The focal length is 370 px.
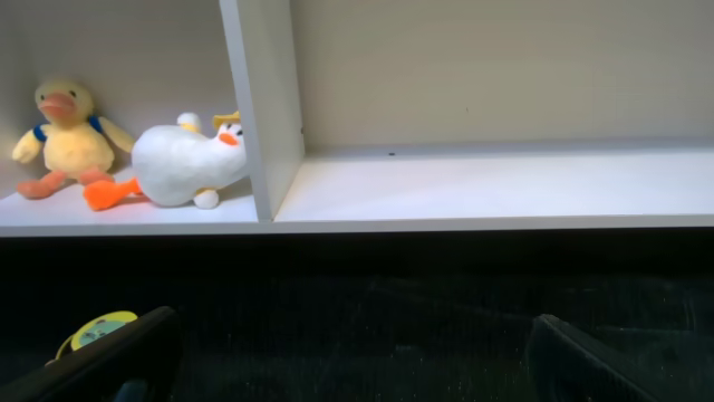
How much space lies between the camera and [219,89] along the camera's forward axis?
44.4 centimetres

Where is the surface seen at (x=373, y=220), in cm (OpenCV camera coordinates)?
(1.4, 1.3, 32.0)

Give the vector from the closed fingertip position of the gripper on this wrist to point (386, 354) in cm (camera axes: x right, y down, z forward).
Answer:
(2.3, 8.8, 18.8)

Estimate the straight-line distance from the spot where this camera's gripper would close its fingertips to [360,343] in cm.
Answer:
21.5

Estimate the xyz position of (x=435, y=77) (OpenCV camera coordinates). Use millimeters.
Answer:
(95, -155, 442)

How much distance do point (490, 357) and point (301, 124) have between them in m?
0.321

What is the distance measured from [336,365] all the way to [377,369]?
0.104ft

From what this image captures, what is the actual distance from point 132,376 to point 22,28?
0.527 metres

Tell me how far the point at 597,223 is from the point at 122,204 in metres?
0.433

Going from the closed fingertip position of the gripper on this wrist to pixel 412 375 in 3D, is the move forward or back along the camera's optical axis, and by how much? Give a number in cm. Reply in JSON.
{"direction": "forward", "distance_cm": 17.2}

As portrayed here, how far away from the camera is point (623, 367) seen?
66 mm

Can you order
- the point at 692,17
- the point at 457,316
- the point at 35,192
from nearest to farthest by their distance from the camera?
the point at 457,316
the point at 35,192
the point at 692,17

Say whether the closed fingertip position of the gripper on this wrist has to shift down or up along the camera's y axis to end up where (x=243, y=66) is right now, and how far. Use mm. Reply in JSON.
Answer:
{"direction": "up", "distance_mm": 133}

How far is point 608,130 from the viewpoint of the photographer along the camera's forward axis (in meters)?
0.468

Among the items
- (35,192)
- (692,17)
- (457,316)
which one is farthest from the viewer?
(692,17)

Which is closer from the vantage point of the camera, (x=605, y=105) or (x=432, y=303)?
(x=432, y=303)

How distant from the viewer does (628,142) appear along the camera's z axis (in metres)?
0.464

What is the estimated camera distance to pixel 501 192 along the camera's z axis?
1.162 feet

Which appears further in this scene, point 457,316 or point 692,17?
point 692,17

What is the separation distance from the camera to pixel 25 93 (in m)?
0.413

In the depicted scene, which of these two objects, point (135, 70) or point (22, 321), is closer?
point (22, 321)

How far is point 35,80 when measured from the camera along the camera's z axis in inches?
16.86

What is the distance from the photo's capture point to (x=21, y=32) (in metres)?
0.414

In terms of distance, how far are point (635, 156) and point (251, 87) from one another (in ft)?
1.424

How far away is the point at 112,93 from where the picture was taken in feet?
1.456

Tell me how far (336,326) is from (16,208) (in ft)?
1.085

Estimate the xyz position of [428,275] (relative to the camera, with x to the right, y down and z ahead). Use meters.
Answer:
(0.070, 0.068, 0.354)
